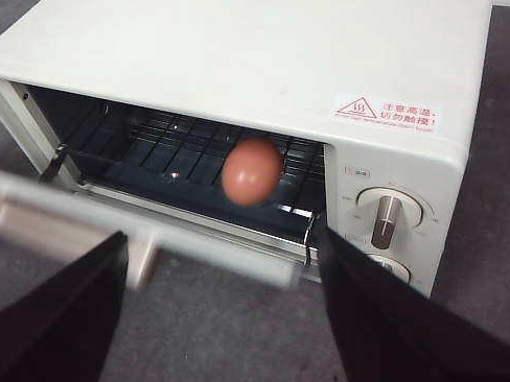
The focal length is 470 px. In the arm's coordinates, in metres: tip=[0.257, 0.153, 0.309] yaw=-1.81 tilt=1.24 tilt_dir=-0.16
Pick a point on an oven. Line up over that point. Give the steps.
Oven: pixel (297, 19)
Where the gripper would land: (273, 375)
Gap right in the picture ≈ 0.039 m
Gap up in the picture ≈ 0.230 m
Picture right, in the arm's axes = (cos(yaw), sin(yaw)) = (cos(-1.81), sin(-1.81)) = (-0.237, -0.972)
Picture up, in the arm's axes = (-sin(yaw), cos(yaw)) = (0.972, -0.237)
Move = gap right * picture right + gap up * picture up = 0.039 * (-0.237, -0.972) + 0.230 * (0.972, -0.237) = (0.214, -0.092) m
New position = tip + move = (0.257, 0.153) + (0.214, -0.092) = (0.471, 0.061) m
Length of the move = sqrt(0.214^2 + (-0.092)^2) = 0.233 m
Lined up before moving (within 0.02 m)? 0.233 >= 0.02, so no
